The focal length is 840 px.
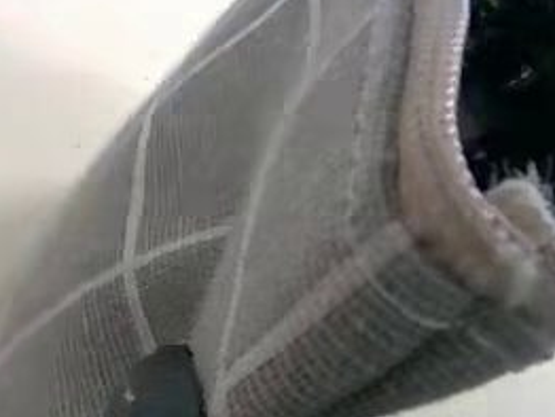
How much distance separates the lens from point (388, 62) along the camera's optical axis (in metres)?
0.076

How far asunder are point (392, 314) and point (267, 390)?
0.012m

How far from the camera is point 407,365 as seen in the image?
67 mm

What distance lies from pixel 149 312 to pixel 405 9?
0.164 ft

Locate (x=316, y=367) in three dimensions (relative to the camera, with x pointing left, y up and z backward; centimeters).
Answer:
(-0.3, -1.2, -6.6)

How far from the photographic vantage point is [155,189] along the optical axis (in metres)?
0.121

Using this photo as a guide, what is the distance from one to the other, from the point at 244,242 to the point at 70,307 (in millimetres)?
48

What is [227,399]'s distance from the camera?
7.0 centimetres

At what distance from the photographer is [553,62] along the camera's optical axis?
164 mm

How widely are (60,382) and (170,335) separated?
0.022 m

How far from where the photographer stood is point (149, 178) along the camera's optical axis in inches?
4.90

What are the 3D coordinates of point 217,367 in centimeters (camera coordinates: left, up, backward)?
(0.5, -1.4, -7.2)

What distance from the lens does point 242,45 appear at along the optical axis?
0.129m

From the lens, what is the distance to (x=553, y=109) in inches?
6.46

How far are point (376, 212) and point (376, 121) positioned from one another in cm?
1.1

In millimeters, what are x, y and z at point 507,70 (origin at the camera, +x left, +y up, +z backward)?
(-41, 25, -166)

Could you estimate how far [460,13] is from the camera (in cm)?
8.1
